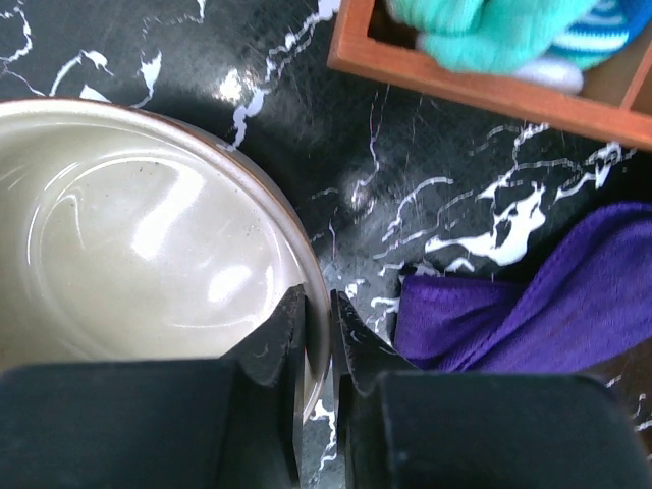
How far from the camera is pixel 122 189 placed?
0.153 metres

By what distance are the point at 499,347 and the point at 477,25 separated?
0.464ft

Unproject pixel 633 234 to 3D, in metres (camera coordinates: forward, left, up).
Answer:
(0.170, -0.132, 0.006)

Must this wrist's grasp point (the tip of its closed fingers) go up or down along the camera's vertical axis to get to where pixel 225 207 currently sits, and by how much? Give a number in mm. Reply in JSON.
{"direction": "up", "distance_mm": 36}

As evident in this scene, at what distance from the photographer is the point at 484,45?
0.333 ft

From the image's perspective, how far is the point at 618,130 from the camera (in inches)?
4.80

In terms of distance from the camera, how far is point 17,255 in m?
0.151

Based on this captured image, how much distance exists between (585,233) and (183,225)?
17.6cm

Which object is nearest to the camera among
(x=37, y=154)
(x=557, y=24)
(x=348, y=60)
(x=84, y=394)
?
(x=84, y=394)

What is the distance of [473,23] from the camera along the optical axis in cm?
10.2

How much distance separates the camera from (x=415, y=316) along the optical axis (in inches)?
7.14

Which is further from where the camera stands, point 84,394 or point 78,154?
point 78,154

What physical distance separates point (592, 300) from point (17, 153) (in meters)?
0.232

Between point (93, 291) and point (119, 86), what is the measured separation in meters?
0.084

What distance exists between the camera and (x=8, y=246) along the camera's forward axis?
149mm

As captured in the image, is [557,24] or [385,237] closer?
[557,24]

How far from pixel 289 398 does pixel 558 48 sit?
0.124 metres

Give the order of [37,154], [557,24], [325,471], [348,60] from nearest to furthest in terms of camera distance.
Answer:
[557,24] < [348,60] < [37,154] < [325,471]

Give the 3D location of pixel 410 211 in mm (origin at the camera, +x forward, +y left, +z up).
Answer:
(180, -37, 17)

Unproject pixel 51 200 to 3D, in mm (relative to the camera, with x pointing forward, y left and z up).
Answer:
(150, 106, 18)

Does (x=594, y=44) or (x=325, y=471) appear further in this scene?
(x=325, y=471)

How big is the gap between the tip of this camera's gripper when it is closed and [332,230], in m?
0.042

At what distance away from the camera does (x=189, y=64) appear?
0.503 feet

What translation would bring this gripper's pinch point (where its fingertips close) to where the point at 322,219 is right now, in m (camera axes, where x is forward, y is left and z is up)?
(0.029, 0.000, 0.032)

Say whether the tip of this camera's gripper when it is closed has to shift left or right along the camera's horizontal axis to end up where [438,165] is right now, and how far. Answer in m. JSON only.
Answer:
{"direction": "right", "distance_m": 0.050}

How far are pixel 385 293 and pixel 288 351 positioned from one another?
113mm

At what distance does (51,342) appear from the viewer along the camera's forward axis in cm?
15.8
